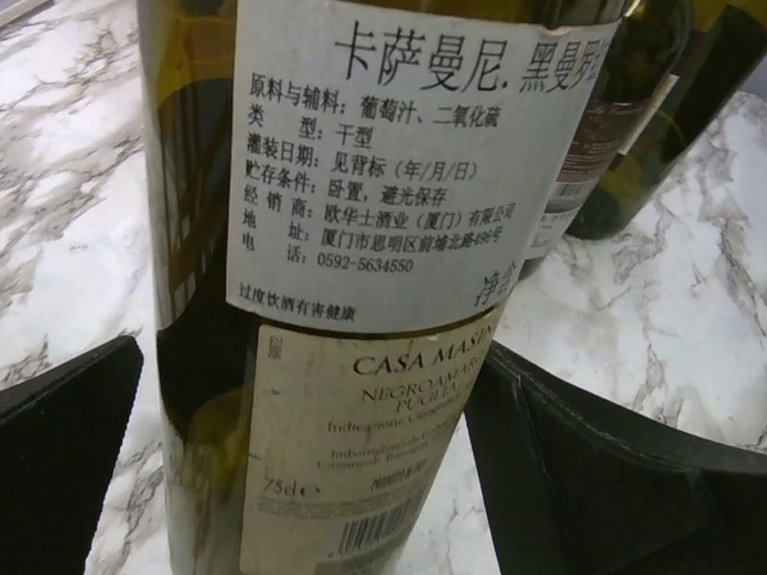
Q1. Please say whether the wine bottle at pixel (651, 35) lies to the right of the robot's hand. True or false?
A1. true

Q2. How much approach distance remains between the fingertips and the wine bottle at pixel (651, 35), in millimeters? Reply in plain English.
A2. 168 millimeters ahead.

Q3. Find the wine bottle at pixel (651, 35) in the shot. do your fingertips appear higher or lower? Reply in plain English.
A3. The fingertips are lower in the shot.

